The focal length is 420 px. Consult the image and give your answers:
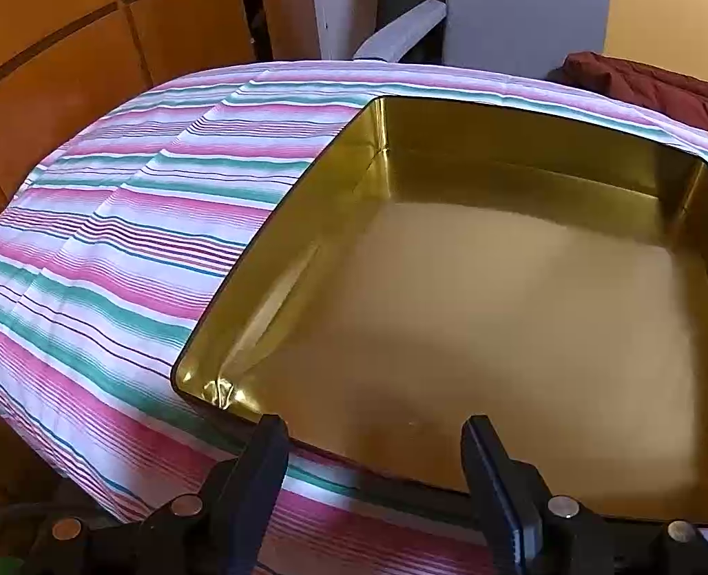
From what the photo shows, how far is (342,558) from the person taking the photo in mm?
147

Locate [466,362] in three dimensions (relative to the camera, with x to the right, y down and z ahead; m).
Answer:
(0.056, 0.037, 0.203)

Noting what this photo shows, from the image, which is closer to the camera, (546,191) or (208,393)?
(208,393)

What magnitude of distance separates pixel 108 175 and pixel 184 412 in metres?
0.305

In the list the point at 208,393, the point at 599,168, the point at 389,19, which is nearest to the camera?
the point at 208,393

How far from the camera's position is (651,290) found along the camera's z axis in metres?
0.218

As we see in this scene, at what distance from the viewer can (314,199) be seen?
0.848ft

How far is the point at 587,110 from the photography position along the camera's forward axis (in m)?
0.372

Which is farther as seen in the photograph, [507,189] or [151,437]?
[507,189]

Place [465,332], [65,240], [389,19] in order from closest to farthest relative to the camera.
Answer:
[465,332], [65,240], [389,19]

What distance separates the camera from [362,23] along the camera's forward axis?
1148 millimetres

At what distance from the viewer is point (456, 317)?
0.222 m

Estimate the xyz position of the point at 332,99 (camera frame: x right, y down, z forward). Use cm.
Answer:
(-2.4, -19.9, 41.8)

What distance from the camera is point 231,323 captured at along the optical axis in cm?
20.4

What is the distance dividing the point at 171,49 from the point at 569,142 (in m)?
0.775

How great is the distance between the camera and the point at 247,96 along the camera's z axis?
45.7 cm

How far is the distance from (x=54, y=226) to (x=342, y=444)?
0.347 metres

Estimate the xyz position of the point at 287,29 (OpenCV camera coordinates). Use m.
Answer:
(-0.195, -0.732, 1.035)

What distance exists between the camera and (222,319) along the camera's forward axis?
0.649ft

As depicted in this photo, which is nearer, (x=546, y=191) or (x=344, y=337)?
(x=344, y=337)

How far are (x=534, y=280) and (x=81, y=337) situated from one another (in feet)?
0.936

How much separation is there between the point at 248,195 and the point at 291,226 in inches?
3.61

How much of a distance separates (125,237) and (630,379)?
1.161 feet
